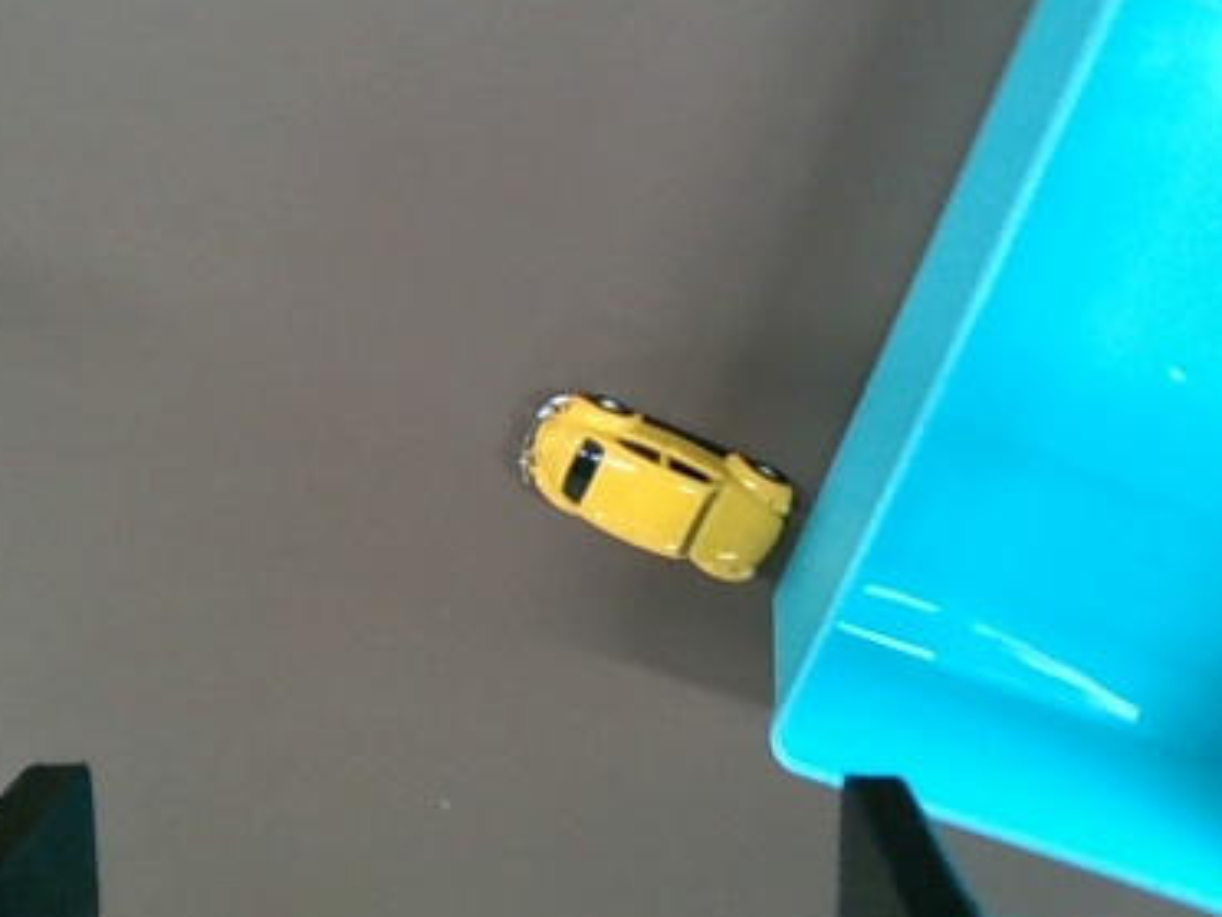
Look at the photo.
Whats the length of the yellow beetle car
Best guess, 10.7 cm.
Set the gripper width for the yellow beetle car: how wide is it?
4.7 cm or so.
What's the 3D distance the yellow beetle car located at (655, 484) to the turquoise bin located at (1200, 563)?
Straight line: 23.2 cm.
